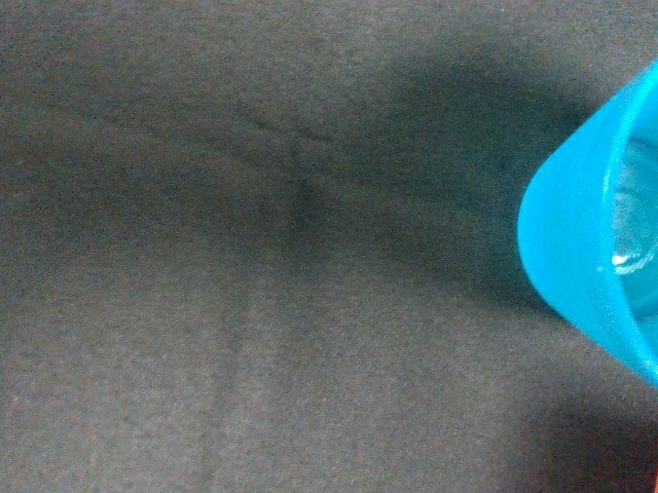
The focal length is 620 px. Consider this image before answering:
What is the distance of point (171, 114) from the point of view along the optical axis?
0.607 feet

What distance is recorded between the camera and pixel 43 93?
0.186m

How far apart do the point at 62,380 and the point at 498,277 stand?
13.1 centimetres

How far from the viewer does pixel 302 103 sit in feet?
0.604

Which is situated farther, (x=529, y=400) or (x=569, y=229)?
(x=529, y=400)

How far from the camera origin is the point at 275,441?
18.4cm

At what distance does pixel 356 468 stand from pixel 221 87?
11.9cm

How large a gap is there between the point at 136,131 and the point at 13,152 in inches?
1.44

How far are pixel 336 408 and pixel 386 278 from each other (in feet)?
0.133

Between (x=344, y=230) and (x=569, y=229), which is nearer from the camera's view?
(x=569, y=229)

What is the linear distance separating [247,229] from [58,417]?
0.078 metres

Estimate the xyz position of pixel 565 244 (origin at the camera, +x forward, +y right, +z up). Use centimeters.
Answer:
(12.4, 4.6, 0.1)

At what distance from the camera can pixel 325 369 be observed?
184 mm

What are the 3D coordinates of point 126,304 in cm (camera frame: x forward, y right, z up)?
(18.5, -6.0, -1.7)

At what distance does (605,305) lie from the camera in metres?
0.105

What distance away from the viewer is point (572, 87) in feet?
0.597

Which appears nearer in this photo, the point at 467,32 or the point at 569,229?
the point at 569,229

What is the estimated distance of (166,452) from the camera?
185 mm

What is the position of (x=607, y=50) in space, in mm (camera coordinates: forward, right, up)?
(182, 80, 57)

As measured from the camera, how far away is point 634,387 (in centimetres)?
18.1

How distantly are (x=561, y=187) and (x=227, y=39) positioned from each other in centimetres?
10.7
